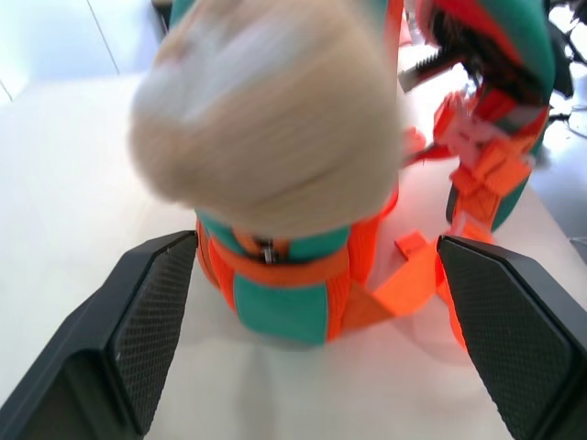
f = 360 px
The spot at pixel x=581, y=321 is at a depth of 6.1 cm.
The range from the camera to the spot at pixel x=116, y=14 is 82.3 cm.
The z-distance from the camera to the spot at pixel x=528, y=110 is 18.5 cm.
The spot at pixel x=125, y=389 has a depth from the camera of 6.0 cm.
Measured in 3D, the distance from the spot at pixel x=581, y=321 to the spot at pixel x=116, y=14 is 101.7 cm.
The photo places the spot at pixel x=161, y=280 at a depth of 7.6 cm.
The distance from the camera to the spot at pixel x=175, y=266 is 8.5 cm.
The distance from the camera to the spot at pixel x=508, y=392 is 7.2 cm.
